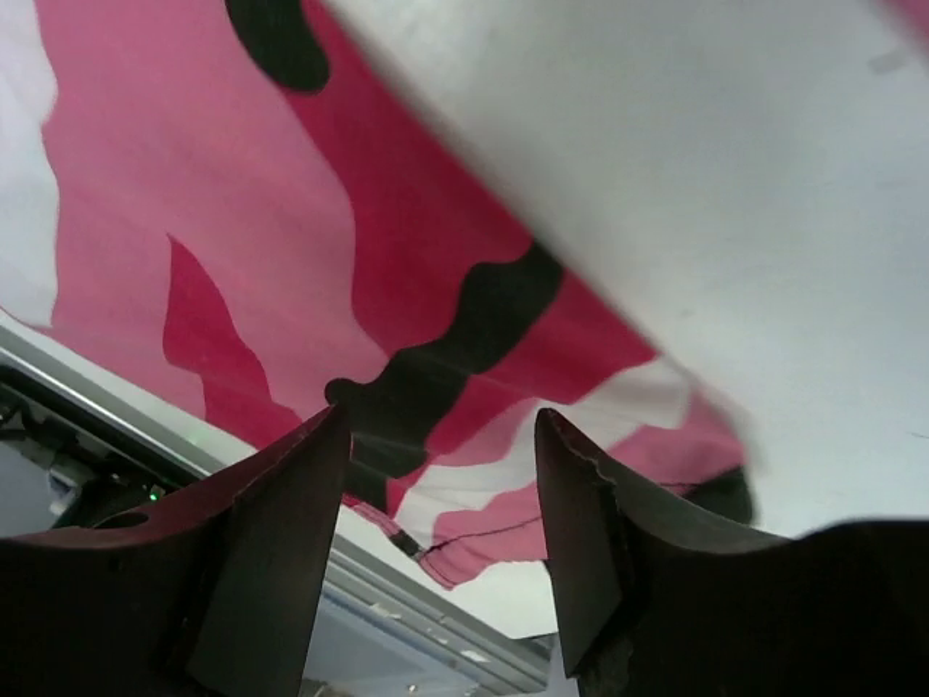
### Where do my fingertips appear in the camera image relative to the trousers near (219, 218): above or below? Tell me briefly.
The fingertips appear below the trousers near (219, 218) in the camera image.

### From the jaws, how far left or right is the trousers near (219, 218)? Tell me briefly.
Best guess: 7.1 cm left.

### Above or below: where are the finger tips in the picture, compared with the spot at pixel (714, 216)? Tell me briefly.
In the picture, the finger tips are below the spot at pixel (714, 216).

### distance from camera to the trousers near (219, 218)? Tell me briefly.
About 17.7 cm from the camera.

